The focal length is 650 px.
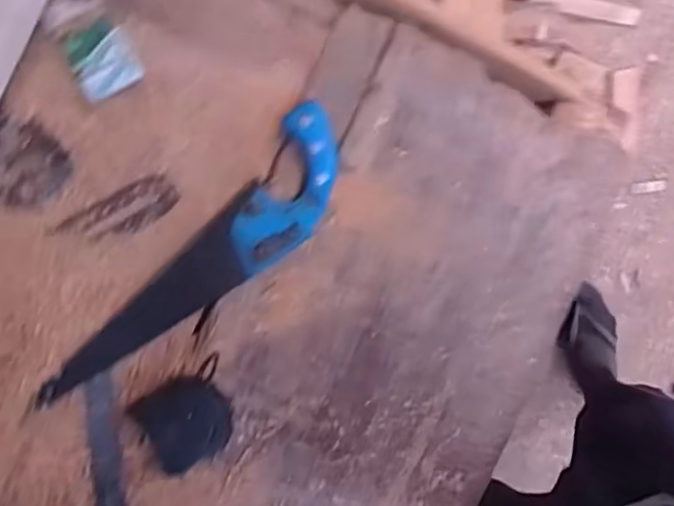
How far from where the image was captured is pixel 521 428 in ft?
4.802

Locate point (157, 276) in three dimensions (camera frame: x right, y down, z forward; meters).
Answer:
(-0.186, 0.025, 0.700)

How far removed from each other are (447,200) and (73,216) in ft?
1.268

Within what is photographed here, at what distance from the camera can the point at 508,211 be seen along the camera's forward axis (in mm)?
695

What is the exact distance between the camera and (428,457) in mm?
709

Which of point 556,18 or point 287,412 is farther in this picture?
point 556,18

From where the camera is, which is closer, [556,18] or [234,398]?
[234,398]

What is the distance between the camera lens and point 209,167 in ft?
2.271

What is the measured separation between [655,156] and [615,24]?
32.0 cm

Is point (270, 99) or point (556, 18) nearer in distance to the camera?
point (270, 99)

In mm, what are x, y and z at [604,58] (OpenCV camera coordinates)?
(569, -413, 1337)

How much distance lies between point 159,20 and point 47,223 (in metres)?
0.449

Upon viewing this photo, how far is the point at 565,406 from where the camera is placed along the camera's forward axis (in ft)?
4.719

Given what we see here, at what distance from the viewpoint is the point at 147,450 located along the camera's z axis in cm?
69.5

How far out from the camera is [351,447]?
70.2cm

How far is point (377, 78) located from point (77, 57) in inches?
11.79

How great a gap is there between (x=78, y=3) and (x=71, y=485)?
1.581 ft

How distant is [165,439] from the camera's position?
0.651 m

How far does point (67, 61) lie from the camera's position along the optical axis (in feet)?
2.189

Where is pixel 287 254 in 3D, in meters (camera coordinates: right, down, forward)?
(-0.050, 0.001, 0.669)

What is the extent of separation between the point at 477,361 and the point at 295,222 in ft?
0.829
